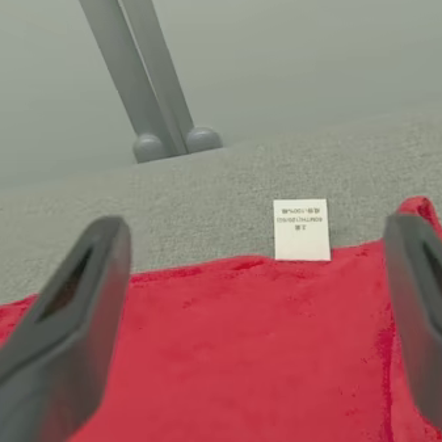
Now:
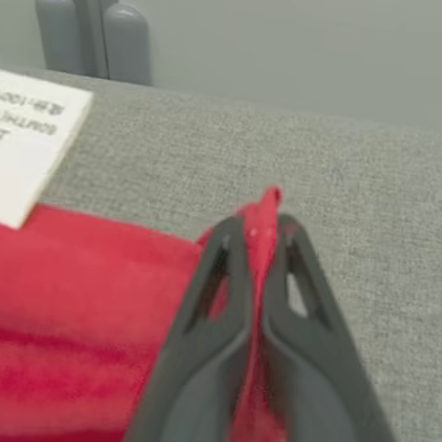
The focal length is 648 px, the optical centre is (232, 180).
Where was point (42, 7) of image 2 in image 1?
[138, 150]
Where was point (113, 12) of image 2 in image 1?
[192, 135]
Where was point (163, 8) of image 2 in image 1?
[228, 121]
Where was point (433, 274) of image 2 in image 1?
out of view
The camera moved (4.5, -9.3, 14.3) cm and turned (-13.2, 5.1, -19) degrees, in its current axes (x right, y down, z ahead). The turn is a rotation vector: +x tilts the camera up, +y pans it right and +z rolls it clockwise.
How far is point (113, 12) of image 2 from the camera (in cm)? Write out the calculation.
Same point in image 1: (192, 135)
Lens distortion: small
Without the rotation = (192, 135) rotated by (13.2, -5.1, 19) degrees = (175, -40)
Disparity in x = 175 - 113 = 62 px
Pixels from centre = 175 - 232 = -57 px
Depth = (focal length * move right - pixels from centre * move ahead) / disparity = (648 * 4.5 - (-57) * 14.3) / 62 = (2916 - (-815.1)) / 62 = 3731.1 / 62 = 60.2 cm
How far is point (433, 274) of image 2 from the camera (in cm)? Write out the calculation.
Same point in image 1: out of view, so can't triangulate
Depth ~ 22.7 cm
